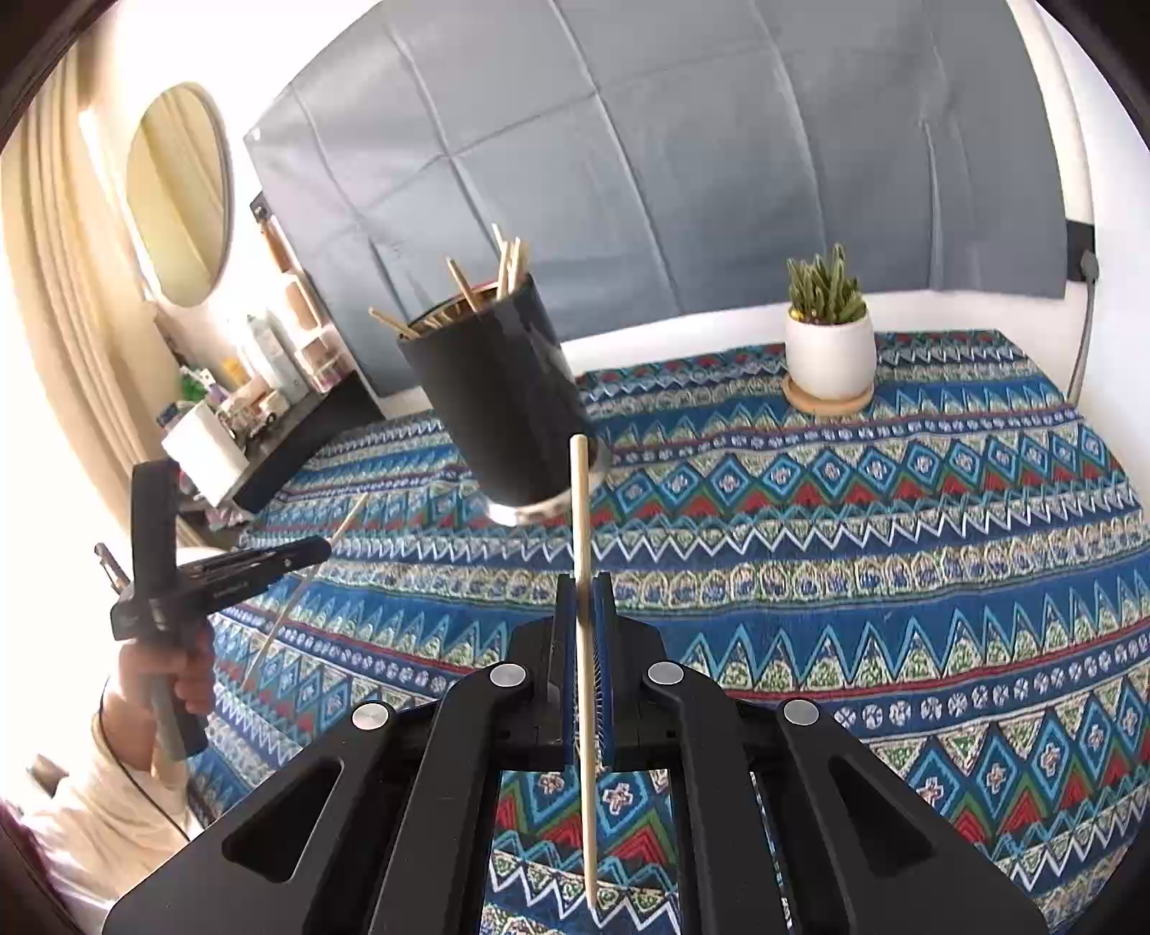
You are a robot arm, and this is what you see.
**which direction does the white pot at (828, 358) need to be dragged to reach the black cup, right or left?**
left

**Right or left? Which way must the small potted cactus be moved for it to appear horizontally centred in the photo?**
left

**Is the black cup thinner than 0.17 m across?**
yes

